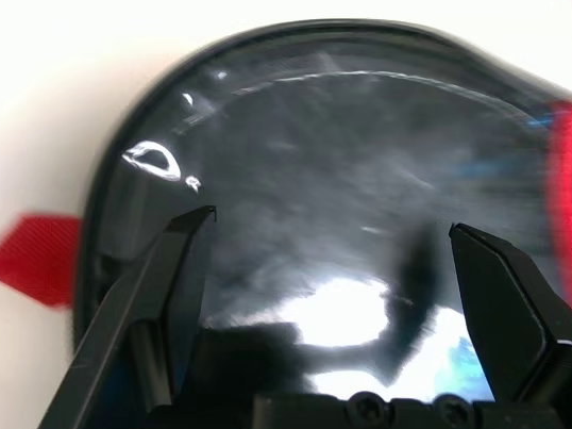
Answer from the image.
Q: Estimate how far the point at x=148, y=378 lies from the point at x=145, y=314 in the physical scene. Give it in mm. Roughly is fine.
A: 14 millimetres.
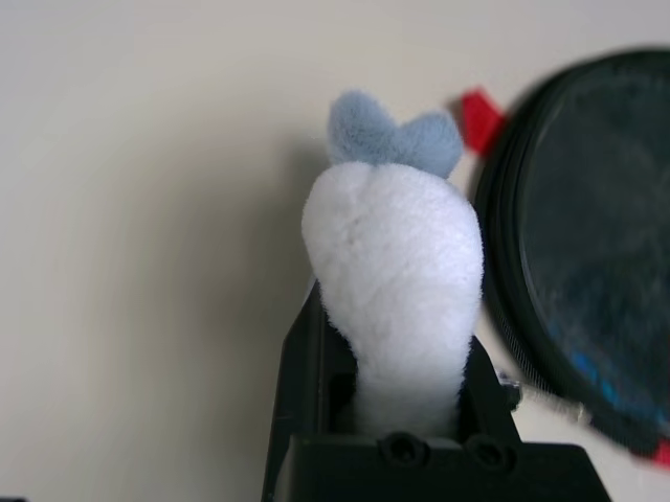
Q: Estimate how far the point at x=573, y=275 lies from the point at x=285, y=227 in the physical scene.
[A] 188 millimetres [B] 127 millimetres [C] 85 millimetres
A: [B] 127 millimetres
